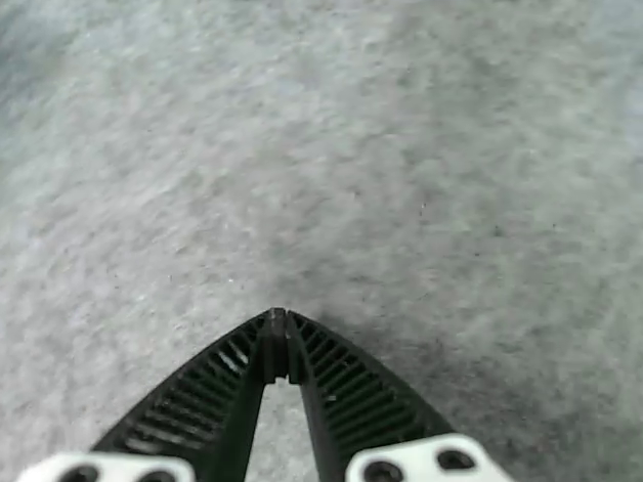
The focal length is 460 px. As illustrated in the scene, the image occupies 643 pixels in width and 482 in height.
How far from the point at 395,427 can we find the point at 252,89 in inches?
4.05

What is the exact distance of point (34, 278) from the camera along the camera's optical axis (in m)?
0.14

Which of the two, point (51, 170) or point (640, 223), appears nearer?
point (640, 223)

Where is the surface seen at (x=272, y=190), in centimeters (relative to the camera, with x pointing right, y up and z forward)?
(-1.4, 1.5, 13.8)

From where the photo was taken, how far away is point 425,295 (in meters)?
0.13

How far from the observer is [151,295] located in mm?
140

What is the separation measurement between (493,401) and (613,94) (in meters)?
0.09

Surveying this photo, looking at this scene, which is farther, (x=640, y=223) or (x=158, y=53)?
(x=158, y=53)

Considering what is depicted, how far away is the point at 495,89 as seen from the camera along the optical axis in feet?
0.43

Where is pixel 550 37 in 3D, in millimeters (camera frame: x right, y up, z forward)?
(64, 57, 131)

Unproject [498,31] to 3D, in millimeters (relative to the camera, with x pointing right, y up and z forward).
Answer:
(50, 59, 133)

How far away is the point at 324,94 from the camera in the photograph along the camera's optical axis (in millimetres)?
138

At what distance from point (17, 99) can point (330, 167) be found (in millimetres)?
107

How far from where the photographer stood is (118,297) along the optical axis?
0.14 meters

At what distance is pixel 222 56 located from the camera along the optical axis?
143 millimetres

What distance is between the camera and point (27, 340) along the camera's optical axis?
14.4 cm

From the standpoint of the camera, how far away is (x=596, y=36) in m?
0.13

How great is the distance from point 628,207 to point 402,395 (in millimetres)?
83

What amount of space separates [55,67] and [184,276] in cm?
8.3

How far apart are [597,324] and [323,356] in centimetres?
7.3
